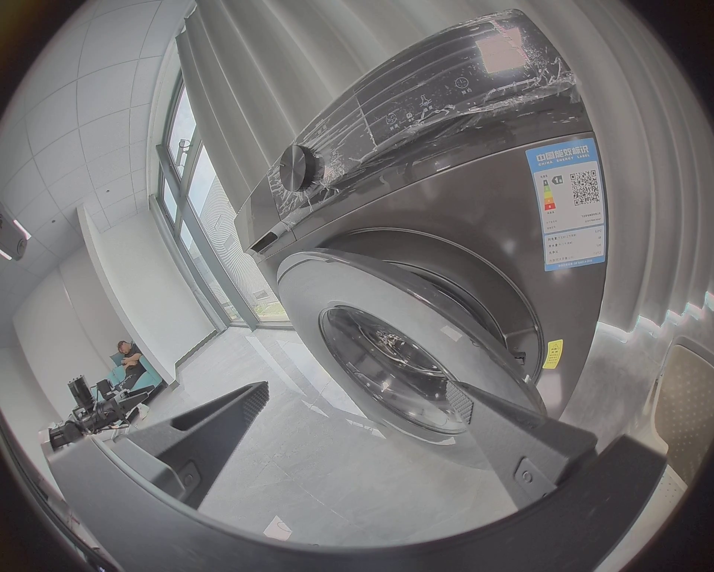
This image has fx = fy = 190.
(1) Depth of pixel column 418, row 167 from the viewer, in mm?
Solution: About 153 mm
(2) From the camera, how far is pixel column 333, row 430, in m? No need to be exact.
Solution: About 0.71 m
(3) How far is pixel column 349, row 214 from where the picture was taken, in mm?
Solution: About 221 mm
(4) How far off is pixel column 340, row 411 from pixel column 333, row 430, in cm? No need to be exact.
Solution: About 10 cm
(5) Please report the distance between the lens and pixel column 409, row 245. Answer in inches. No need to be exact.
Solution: About 8 in
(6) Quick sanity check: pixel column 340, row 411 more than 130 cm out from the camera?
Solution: No
